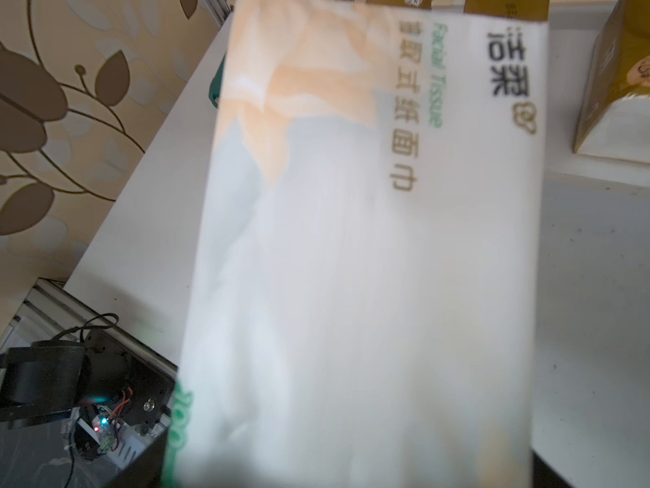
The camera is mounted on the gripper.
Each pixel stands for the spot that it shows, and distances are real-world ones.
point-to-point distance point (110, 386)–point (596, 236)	66 centimeters
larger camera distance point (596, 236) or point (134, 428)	Point (134, 428)
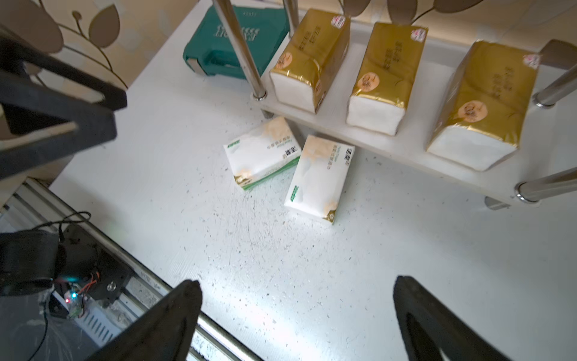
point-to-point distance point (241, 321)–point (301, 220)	19 centimeters
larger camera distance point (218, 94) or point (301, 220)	Point (218, 94)
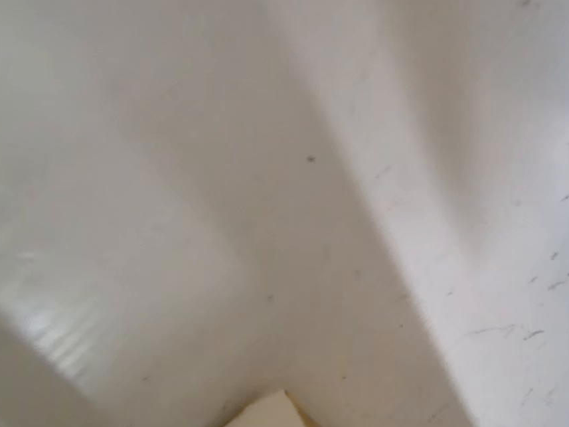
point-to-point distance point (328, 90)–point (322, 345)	6 centimeters
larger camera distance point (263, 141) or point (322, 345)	Point (322, 345)
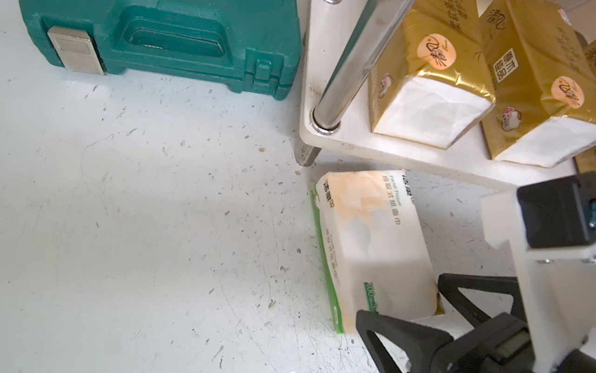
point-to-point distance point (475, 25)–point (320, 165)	18 centimeters
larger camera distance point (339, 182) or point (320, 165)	Point (320, 165)
